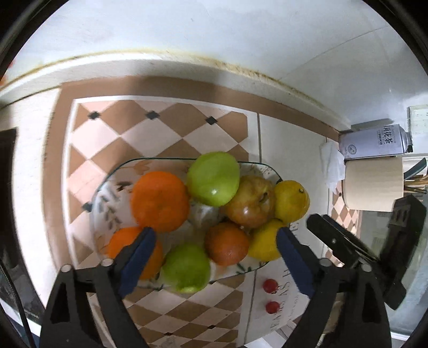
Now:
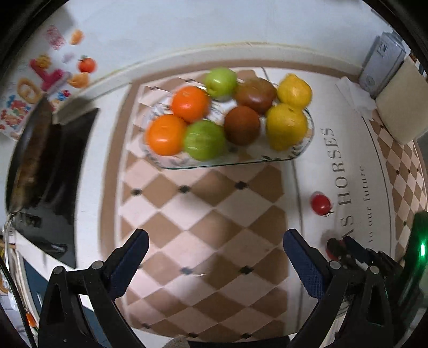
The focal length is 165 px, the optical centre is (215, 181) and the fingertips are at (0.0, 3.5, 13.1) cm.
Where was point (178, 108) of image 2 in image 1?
[149, 216]
